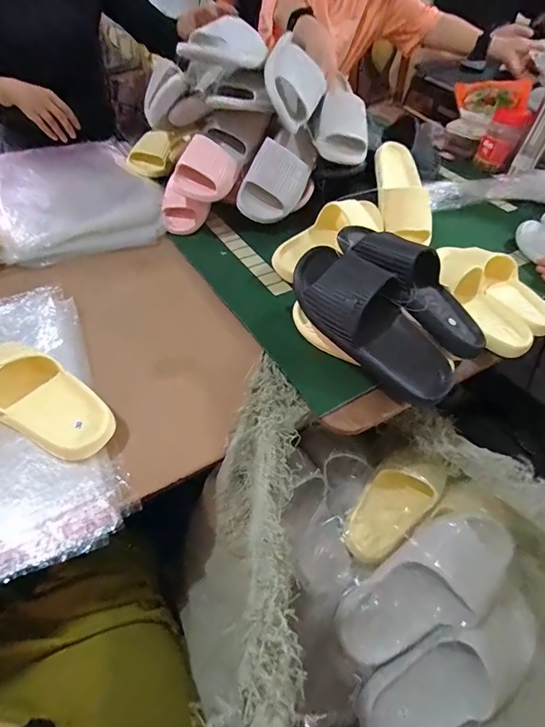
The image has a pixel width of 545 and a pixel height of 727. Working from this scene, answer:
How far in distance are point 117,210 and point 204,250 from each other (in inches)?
7.62

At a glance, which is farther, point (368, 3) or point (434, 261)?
point (368, 3)

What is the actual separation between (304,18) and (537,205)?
0.702 meters

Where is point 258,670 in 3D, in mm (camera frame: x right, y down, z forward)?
(-12, 262, 346)

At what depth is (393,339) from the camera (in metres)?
0.567

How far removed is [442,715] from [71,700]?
47.6 cm

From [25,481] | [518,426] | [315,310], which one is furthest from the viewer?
[518,426]

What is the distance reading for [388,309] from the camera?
561 mm

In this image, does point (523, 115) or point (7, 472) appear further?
point (523, 115)

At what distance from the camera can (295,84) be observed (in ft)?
2.525

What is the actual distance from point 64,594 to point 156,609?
11.5cm

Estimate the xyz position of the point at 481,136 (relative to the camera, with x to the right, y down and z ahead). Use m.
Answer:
(0.584, -0.631, 1.125)

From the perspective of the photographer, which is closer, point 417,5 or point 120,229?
point 120,229

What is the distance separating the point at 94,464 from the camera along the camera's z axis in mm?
491

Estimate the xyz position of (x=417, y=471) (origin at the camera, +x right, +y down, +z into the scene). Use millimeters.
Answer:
(235, 174, 652)

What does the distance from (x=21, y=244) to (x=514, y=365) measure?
1059 mm

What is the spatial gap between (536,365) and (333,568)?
66.6 cm

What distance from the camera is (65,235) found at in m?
0.759

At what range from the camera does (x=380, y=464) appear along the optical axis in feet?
2.181

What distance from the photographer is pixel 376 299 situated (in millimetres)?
539

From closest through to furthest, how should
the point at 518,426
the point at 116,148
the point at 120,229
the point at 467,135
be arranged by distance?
the point at 120,229
the point at 518,426
the point at 116,148
the point at 467,135

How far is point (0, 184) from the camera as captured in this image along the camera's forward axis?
853 millimetres

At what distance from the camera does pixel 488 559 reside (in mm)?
536
